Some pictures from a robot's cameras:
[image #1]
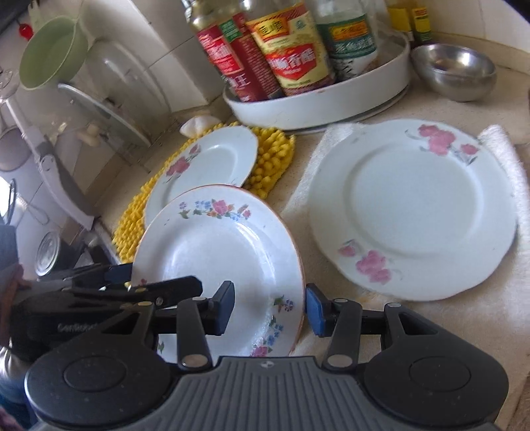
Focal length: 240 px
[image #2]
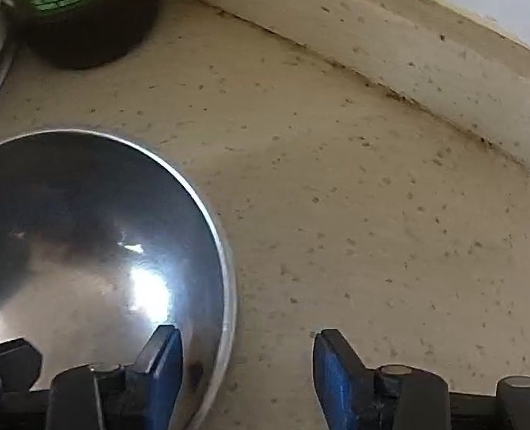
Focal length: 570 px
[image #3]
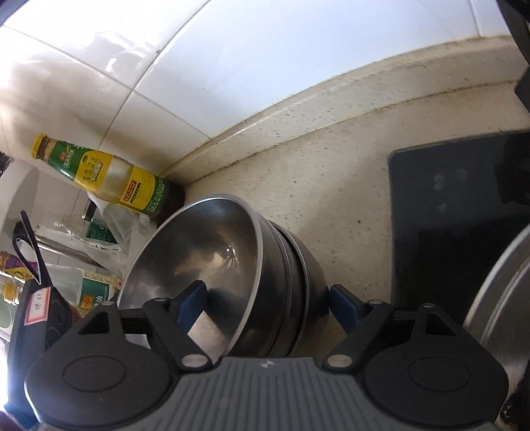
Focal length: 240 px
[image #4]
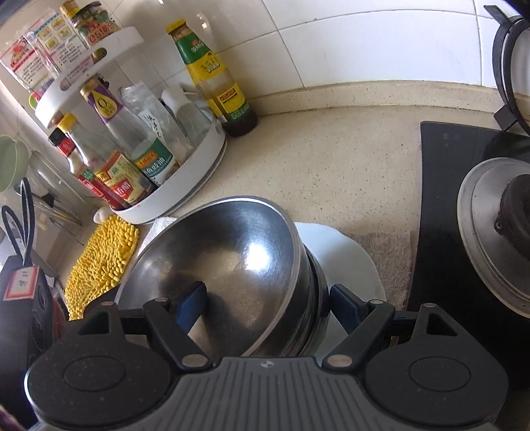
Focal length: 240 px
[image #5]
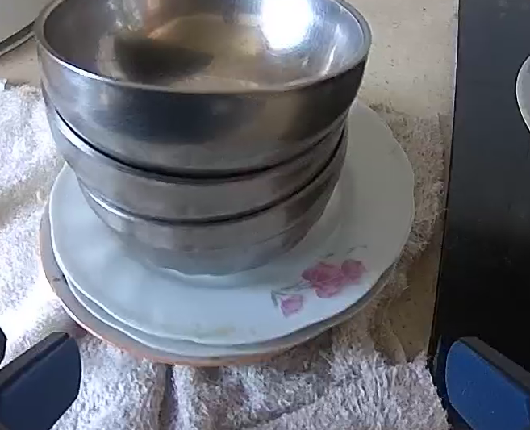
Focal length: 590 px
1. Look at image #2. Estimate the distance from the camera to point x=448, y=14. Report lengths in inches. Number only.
7.6
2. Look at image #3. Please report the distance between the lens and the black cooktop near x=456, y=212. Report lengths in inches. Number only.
4.9
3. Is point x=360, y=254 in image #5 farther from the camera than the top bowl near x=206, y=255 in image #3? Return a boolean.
True
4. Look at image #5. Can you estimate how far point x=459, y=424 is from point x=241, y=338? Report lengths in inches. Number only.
3.9
